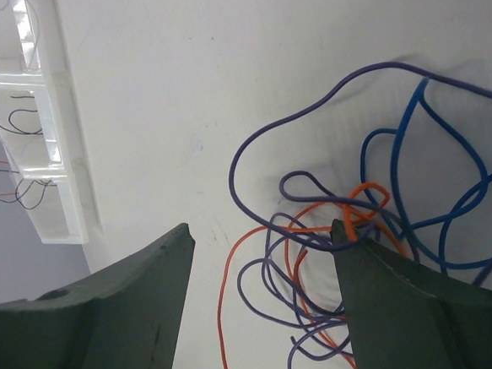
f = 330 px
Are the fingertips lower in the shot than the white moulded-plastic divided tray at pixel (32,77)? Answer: Yes.
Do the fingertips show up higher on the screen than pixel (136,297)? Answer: Yes.
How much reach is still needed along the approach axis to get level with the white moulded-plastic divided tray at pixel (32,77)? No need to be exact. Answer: 265mm.
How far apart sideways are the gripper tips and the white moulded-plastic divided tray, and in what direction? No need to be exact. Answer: Left: 274mm.
